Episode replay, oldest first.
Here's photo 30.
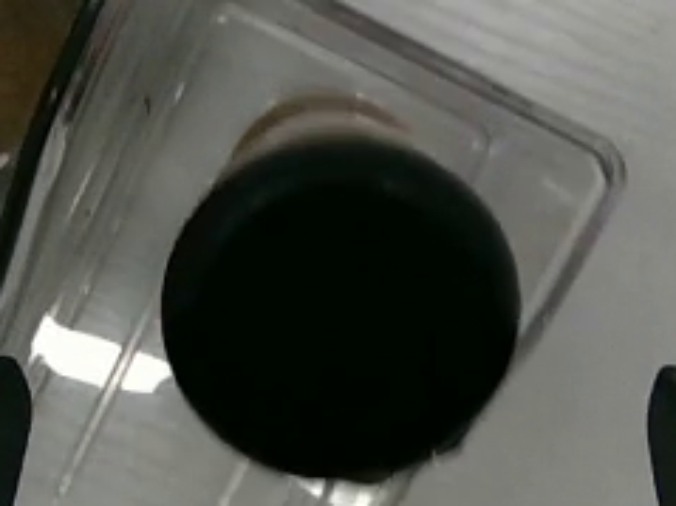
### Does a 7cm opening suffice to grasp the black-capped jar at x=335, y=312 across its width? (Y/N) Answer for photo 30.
Y

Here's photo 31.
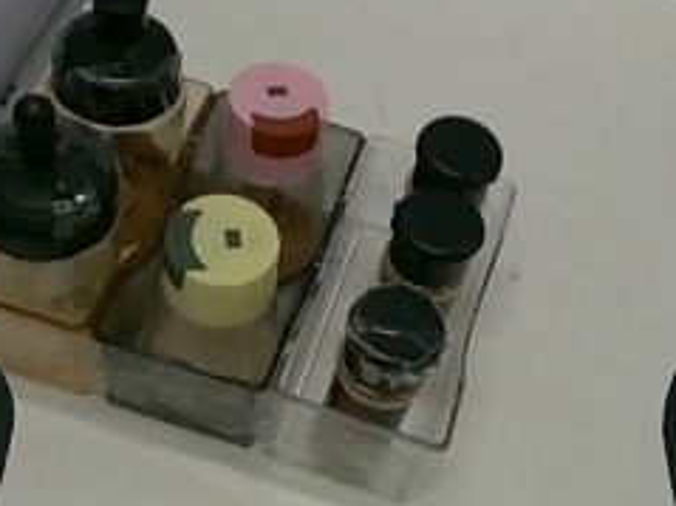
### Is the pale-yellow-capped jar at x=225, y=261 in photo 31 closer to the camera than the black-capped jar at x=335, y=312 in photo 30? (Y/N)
N

